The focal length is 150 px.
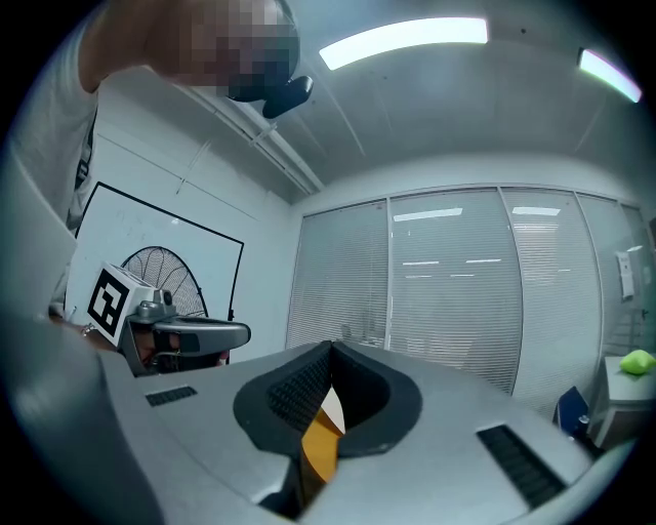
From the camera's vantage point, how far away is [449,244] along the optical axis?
44.80 inches

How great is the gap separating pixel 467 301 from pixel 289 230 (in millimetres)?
2305

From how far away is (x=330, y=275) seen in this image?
172.5 cm

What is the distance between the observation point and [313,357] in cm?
7.6

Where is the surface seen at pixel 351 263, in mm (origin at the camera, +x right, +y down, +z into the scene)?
(221, -4, 1621)

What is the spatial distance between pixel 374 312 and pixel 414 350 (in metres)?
0.485

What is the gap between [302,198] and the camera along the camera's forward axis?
231.8 cm

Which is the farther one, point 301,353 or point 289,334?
point 289,334

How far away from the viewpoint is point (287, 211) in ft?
7.625

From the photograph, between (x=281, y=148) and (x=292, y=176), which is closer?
(x=281, y=148)

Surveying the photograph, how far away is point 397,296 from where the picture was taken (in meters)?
1.301

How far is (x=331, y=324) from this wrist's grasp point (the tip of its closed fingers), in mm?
1587

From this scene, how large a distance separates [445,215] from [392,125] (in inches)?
62.04

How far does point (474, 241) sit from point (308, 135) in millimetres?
2580

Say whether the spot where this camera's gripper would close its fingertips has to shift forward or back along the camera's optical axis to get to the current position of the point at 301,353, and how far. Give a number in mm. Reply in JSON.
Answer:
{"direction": "back", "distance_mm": 26}

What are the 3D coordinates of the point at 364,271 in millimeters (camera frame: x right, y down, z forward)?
(343, 78, 1524)

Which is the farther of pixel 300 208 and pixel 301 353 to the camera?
pixel 300 208

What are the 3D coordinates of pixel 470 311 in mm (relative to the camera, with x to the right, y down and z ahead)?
(1113, 378, 945)

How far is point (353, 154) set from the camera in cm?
201.6

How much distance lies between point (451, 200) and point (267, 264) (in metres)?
2.216

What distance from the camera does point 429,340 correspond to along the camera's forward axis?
106.8 centimetres

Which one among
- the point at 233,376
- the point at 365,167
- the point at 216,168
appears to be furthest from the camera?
the point at 365,167

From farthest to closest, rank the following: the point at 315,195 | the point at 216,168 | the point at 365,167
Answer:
the point at 315,195
the point at 365,167
the point at 216,168

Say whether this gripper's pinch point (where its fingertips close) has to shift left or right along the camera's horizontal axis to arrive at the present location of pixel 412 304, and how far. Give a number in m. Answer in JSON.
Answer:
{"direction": "right", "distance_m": 0.715}

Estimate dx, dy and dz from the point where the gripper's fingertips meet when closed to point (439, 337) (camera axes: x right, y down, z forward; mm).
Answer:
(892, 552, 927)

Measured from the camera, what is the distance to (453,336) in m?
0.974

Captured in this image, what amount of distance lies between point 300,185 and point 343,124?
1.125 m
